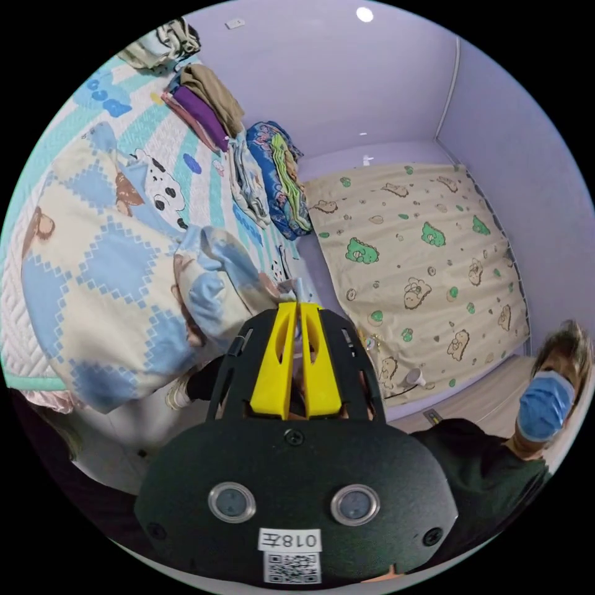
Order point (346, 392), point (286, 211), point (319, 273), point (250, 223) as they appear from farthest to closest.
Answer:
point (319, 273) → point (286, 211) → point (250, 223) → point (346, 392)

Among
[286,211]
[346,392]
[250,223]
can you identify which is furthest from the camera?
[286,211]

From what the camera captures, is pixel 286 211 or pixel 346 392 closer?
pixel 346 392

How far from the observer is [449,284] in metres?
1.19

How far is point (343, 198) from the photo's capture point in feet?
4.88

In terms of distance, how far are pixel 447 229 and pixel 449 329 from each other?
37.16 inches

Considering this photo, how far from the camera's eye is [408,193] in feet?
4.37

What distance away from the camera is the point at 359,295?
1.39m

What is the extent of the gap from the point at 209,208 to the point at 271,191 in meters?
0.74

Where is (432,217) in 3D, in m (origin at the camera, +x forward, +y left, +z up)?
(1.262, -1.274, 0.812)

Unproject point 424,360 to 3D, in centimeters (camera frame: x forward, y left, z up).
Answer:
(120.7, -106.1, -49.0)

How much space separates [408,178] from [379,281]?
1.23 meters

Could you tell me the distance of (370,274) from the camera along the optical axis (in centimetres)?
137.4

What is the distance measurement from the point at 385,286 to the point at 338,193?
102.4cm

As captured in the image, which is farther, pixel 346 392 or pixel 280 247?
pixel 280 247

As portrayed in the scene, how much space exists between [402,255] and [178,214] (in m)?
1.56

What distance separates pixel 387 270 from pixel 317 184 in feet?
3.73

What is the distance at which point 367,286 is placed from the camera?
1378 mm

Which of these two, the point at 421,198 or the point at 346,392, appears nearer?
the point at 346,392

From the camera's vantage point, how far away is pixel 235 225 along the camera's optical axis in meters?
0.63

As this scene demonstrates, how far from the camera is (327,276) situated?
1.53 meters

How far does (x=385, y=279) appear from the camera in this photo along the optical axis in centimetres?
134.6

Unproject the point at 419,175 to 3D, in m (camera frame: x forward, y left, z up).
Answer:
(1.313, -1.314, 1.388)
